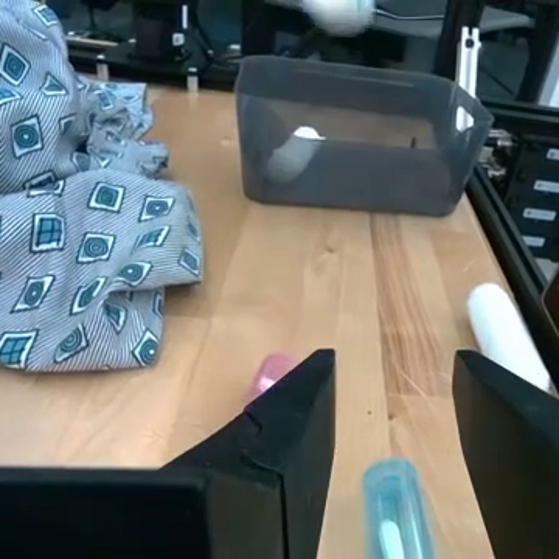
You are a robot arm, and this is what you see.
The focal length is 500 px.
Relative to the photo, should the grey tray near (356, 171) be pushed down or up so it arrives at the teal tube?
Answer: Down
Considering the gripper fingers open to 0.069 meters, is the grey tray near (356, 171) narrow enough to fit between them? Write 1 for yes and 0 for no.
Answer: 0
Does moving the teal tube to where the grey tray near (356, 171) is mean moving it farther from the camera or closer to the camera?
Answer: Farther
